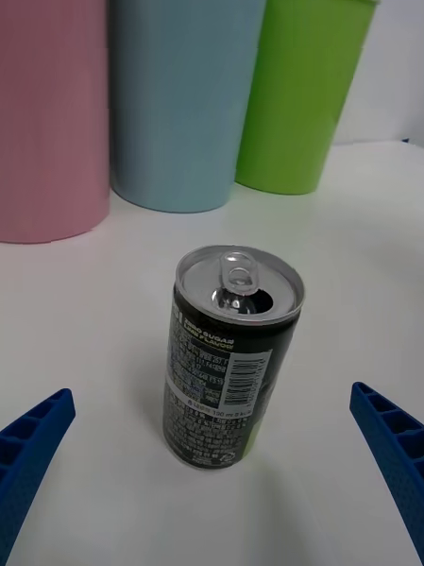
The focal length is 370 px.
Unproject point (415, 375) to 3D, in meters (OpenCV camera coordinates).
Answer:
(0.144, 0.066, 0.258)

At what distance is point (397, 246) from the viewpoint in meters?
0.423

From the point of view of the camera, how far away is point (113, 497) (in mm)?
171

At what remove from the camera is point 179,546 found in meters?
0.158

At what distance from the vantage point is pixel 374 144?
81.0 cm

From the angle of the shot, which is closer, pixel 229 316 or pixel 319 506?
pixel 229 316

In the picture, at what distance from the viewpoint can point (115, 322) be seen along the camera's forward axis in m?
0.267

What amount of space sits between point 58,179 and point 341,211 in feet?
1.131

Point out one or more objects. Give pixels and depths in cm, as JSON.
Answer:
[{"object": "light blue bin", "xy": [185, 92], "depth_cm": 35.0}, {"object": "lime green bin", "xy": [302, 88], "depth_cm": 43.1}, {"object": "small dark aluminum can", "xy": [229, 361], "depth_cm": 13.9}, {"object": "pink bin", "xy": [44, 111], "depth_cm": 28.2}]

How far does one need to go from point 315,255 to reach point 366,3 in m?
0.273

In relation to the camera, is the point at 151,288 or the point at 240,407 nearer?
the point at 240,407

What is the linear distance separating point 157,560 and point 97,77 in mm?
333

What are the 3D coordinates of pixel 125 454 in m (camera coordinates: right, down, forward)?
(-0.045, 0.088, 0.189)

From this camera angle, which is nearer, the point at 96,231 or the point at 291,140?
the point at 96,231

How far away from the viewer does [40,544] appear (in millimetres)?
153

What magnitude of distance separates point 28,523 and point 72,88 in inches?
11.26

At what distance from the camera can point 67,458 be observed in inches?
7.21

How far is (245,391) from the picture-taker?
0.150 metres
